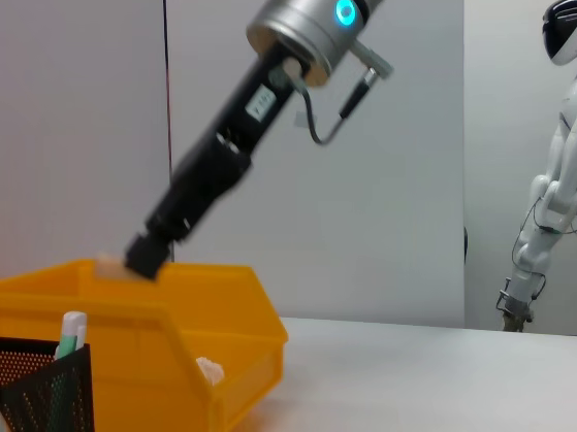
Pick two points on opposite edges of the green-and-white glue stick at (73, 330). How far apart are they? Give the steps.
True span ≈ 2.5 cm
Endpoints: (69, 353), (78, 311)
Apparent span = √((78 - 69)² + (353 - 311)²) = 43 px
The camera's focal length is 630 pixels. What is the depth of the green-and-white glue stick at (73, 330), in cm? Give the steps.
Depth = focal length · true span / apparent span = 630 · 2.5 / 43 = 36.6 cm
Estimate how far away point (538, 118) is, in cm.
243.6
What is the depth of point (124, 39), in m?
0.820
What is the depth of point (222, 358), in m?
0.555
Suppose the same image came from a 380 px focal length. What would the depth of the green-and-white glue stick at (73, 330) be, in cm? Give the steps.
Depth = focal length · true span / apparent span = 380 · 2.5 / 43 = 22.1 cm
